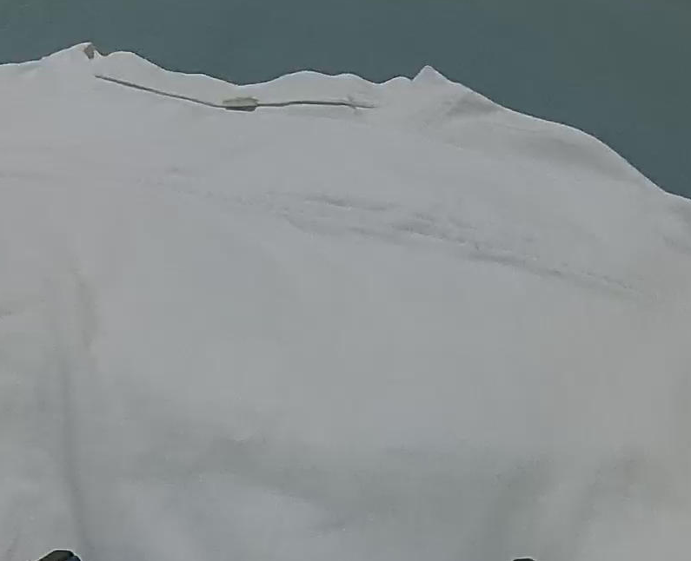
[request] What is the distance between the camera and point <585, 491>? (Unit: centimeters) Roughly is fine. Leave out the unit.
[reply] 16
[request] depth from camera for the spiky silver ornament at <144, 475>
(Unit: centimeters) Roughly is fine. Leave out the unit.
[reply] Not found
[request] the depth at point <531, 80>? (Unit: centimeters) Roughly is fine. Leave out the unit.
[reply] 35
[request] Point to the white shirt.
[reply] <229, 301>
